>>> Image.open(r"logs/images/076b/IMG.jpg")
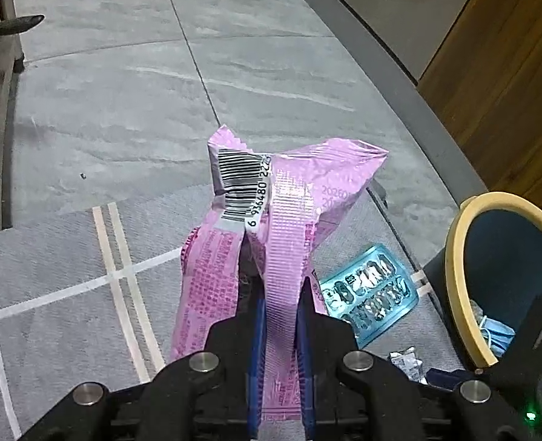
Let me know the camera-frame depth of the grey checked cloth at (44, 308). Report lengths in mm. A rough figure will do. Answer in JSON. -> {"result_mm": 250}
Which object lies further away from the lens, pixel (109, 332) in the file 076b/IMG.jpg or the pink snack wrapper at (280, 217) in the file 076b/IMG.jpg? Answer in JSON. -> {"result": "pixel (109, 332) in the file 076b/IMG.jpg"}
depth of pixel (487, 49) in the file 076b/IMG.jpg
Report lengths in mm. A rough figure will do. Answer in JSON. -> {"result_mm": 556}
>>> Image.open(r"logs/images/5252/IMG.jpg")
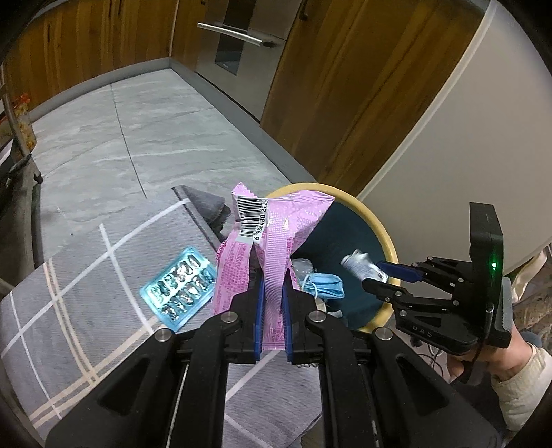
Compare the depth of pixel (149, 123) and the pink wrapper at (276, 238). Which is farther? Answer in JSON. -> {"result": "pixel (149, 123)"}
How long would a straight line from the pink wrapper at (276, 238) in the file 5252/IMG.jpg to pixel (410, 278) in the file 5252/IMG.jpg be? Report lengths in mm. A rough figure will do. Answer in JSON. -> {"result_mm": 191}
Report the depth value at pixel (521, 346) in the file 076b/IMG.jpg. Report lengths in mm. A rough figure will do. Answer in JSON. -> {"result_mm": 153}
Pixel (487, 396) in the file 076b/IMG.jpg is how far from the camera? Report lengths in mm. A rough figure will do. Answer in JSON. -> {"result_mm": 62}
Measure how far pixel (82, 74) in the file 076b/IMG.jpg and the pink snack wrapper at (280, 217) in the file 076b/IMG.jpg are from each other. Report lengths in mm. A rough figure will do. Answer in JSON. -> {"result_mm": 786}
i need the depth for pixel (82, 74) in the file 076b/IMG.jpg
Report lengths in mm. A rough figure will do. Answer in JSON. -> {"result_mm": 690}
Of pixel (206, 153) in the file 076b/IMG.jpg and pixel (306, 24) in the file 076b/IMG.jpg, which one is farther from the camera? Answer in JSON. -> {"result": "pixel (306, 24) in the file 076b/IMG.jpg"}
